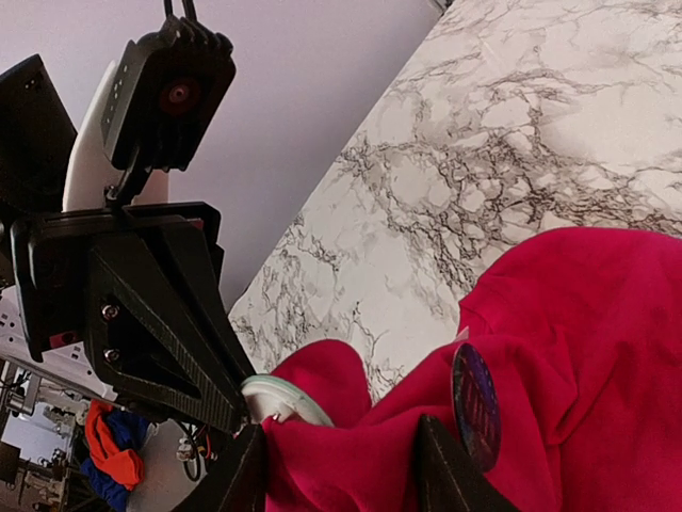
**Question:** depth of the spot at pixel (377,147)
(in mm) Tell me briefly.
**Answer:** That's 463 millimeters.

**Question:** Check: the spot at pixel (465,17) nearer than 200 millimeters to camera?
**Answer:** Nope.

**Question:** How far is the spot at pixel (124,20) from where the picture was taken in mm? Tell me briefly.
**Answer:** 419 millimeters or so.

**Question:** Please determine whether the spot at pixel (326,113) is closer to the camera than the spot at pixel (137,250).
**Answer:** Nope.

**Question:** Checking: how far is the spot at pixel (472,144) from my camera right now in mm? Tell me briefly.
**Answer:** I'd say 325 millimeters.

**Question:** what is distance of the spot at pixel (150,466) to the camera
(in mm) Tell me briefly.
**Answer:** Estimated at 600 millimeters.

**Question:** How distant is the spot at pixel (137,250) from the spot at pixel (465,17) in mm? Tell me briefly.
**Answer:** About 544 millimeters apart.

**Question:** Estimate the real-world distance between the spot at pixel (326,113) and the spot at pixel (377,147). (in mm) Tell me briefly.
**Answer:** I'd say 179 millimeters.

